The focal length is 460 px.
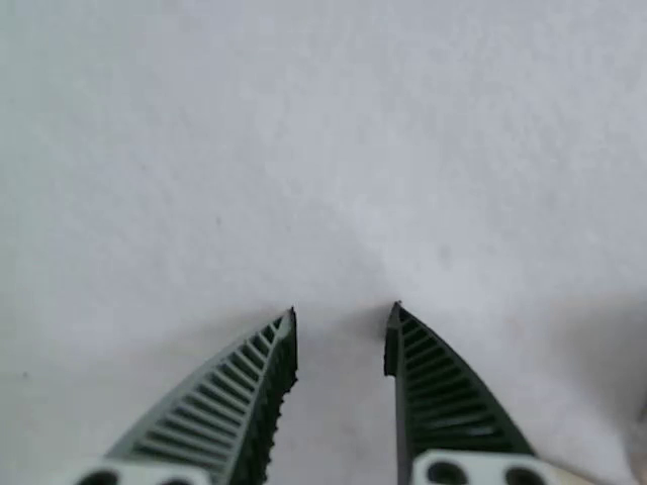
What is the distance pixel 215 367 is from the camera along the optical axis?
0.097 metres

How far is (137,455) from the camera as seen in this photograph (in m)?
0.077

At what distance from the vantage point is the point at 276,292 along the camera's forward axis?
0.417 feet

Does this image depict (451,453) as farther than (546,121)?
No

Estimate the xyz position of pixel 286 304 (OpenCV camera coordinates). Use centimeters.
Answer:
(-1.0, 1.7, 12.8)

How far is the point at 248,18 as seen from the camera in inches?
4.61

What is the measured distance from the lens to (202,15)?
11.7cm

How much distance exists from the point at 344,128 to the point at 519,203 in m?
0.051

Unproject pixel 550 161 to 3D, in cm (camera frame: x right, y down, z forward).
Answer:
(6.0, -2.2, 12.2)

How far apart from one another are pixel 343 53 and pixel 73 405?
126 mm

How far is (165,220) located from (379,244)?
59 millimetres

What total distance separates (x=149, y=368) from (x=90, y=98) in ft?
0.247

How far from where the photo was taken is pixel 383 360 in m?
0.128

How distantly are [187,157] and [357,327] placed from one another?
0.216ft

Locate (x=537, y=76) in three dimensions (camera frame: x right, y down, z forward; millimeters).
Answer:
(55, -43, 119)

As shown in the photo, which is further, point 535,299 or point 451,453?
point 535,299

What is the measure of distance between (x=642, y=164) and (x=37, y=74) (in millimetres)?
161

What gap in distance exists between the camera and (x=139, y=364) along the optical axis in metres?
0.131

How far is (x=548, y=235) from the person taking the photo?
0.125 meters

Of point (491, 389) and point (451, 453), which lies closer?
point (451, 453)

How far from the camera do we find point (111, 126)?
0.121 metres
